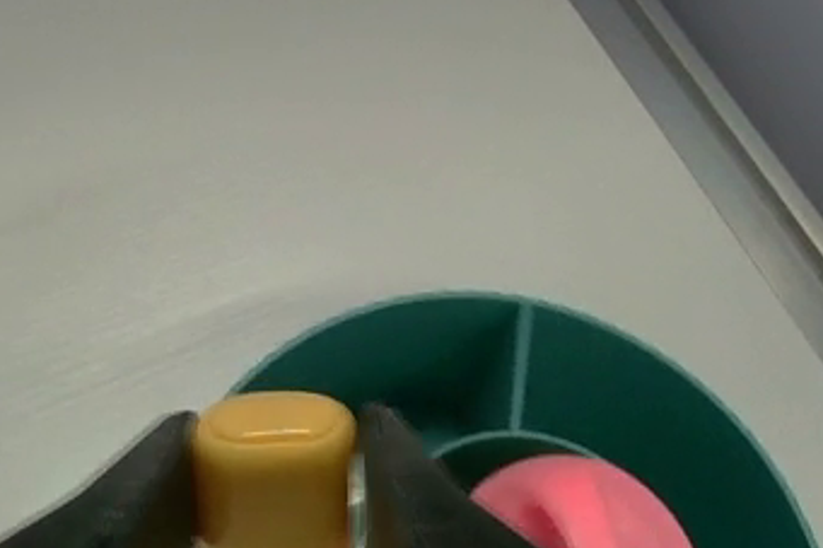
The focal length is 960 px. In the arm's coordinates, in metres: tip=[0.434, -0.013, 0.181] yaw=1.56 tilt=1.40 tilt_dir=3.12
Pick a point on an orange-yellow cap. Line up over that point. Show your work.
Orange-yellow cap: pixel (271, 450)
Spot straight below the gripper: (277, 434)
Offset right in the image ≈ -0.001 m
Offset up in the image ≈ -0.007 m
Image right, in the arm's axes = (cos(yaw), sin(yaw)) = (cos(1.56), sin(1.56)) = (0.011, 1.000)
Image up, in the arm's axes = (-sin(yaw), cos(yaw)) = (-1.000, 0.011)
Move = offset right × image right + offset up × image up = -0.001 × (0.011, 1.000) + (-0.007) × (-1.000, 0.011) = (0.007, -0.001) m
Goal = tip + move = (0.434, -0.013) + (0.007, -0.001) = (0.441, -0.014) m
Distance to move = √(0.007² + (-0.001)²) = 0.007 m
Already lined up (within 0.02 m)? 0.007 < 0.02, so yes
